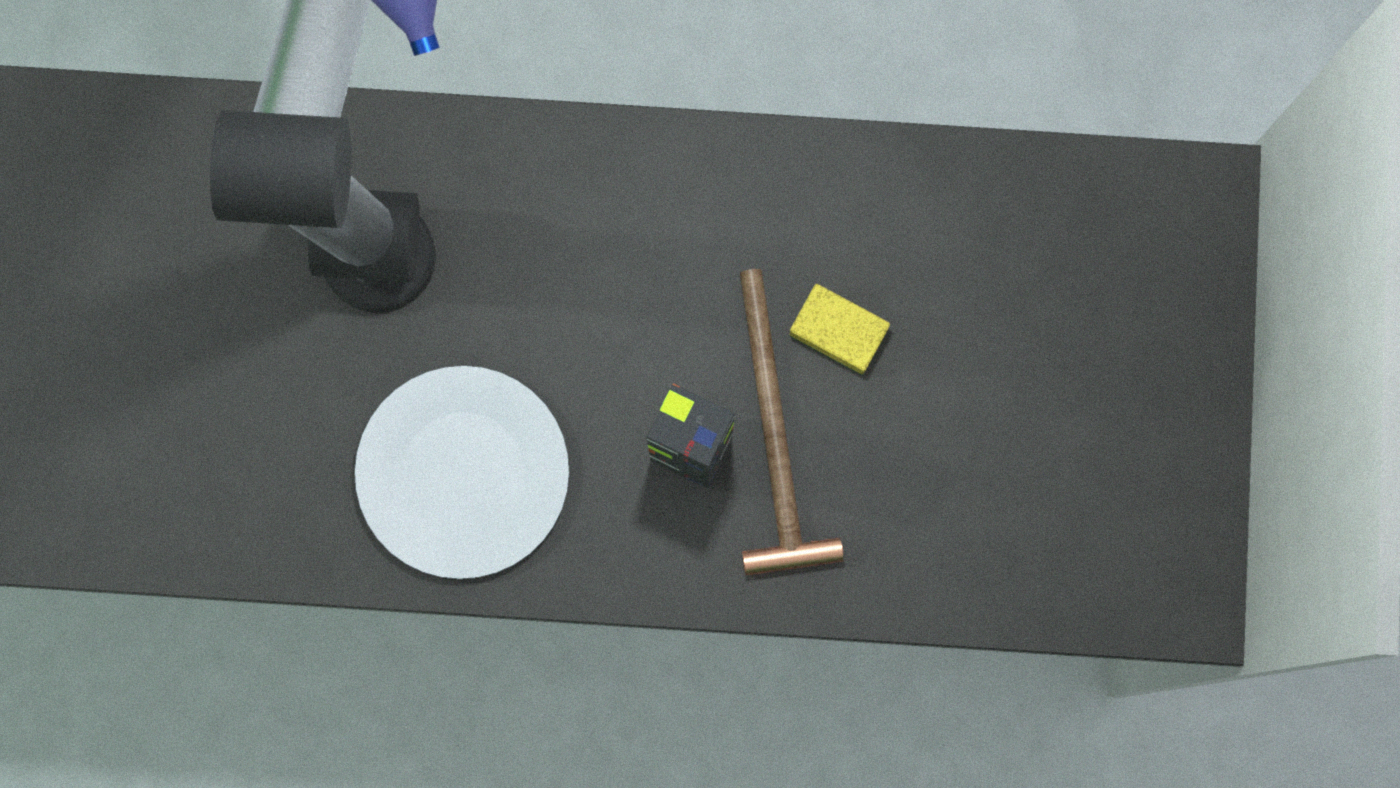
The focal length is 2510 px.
Input: The plate near 461,472 is how far from the sponge near 839,329 in centimetres? No need to be exact.
Output: Approximately 46 centimetres.
Input: Compute the norm of the vector from the surface at 864,529 to the hammer near 776,449. Give it in centimetres. No need to be exact.
Output: Straight line: 13 centimetres.
Input: Along the viewing direction, how far away is the box near 690,435 in centimetres? No need to be exact.
Output: About 263 centimetres.
Input: Tell me: the plate near 461,472 or the surface at 279,176, which is nearer the camera?
Output: The surface at 279,176, it seems.
Input: Depth to the hammer near 776,449, please. Give it in centimetres. No need to be exact.
Output: The depth is 281 centimetres.
Input: Report the point-to-point distance between the surface at 675,500 and the box near 690,435. Give it in centimetres. No need to be exact.
Output: The distance is about 22 centimetres.
Input: Find the distance between the sponge near 839,329 and the camera. Give it in centimetres. No need to be exact.
Output: The depth is 282 centimetres.
Input: Give the depth of the surface at 675,500 relative to the camera. Give it in centimetres. No need to be exact.
Output: The depth is 283 centimetres.
